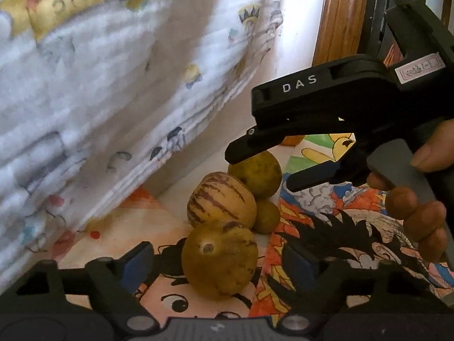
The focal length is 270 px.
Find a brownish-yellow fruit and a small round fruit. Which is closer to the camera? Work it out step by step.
Brownish-yellow fruit: pixel (218, 250), depth ≈ 14.8 cm
Small round fruit: pixel (268, 216), depth ≈ 21.0 cm
Compare the depths: 14.8 < 21.0
Closer: brownish-yellow fruit
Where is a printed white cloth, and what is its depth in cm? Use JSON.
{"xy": [82, 55], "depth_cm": 8.1}
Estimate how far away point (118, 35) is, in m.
0.09
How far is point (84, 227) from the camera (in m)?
0.13
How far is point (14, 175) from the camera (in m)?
0.07
